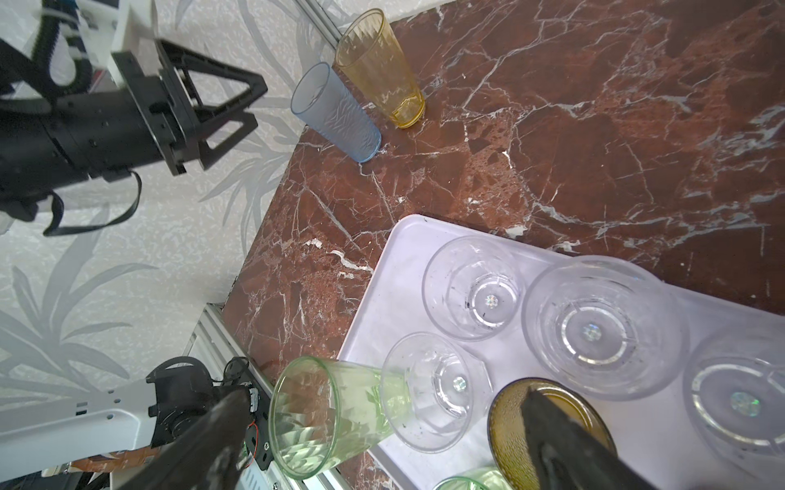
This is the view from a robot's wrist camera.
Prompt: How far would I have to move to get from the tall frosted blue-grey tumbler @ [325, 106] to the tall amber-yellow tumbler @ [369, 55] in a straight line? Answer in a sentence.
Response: distance from the tall frosted blue-grey tumbler @ [325, 106] to the tall amber-yellow tumbler @ [369, 55] is roughly 89 millimetres

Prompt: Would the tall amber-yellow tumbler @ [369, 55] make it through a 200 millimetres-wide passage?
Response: yes

